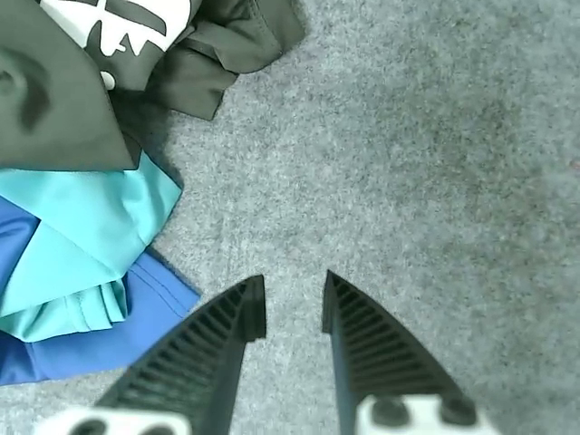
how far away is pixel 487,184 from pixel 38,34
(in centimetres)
around 23.2 cm
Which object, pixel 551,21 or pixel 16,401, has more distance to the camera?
pixel 16,401
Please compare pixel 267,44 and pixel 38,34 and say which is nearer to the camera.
pixel 38,34
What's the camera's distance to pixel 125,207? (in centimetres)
around 22.0 cm
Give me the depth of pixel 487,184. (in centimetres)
around 23.0 cm
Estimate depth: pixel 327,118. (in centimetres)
around 22.9 cm
